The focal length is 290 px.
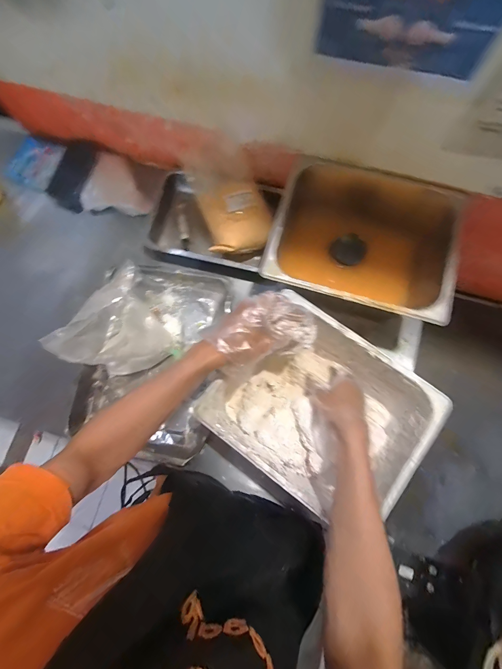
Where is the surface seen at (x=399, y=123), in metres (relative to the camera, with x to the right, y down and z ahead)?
(0.241, -0.342, 0.465)

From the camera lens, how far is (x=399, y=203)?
1.929 feet

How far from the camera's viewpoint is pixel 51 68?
63.6 centimetres

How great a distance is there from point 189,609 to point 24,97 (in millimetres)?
1012

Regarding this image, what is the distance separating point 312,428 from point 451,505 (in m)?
0.545

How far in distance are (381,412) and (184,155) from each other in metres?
0.657

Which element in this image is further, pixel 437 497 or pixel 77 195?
pixel 437 497

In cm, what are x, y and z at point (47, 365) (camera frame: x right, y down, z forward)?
(-76.0, 11.7, 107.0)

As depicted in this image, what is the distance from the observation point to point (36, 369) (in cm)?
104.9

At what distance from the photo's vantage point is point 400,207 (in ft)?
1.938

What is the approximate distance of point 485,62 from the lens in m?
0.357

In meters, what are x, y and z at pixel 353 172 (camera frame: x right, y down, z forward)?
(0.203, -0.323, 0.571)

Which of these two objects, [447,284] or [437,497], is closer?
[447,284]

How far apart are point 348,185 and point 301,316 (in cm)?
35.8

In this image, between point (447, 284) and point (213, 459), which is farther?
point (213, 459)

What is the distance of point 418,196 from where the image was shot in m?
0.570

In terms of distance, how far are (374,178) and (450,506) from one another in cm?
80.6

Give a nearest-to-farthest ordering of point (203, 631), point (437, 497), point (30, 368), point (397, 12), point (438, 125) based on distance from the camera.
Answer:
point (203, 631), point (397, 12), point (438, 125), point (437, 497), point (30, 368)

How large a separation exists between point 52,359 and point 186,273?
787mm

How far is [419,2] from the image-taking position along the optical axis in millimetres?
319

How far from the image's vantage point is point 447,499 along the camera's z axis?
0.730 meters

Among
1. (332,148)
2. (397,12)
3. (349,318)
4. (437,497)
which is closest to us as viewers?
(397,12)

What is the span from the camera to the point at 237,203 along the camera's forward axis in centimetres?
56.9
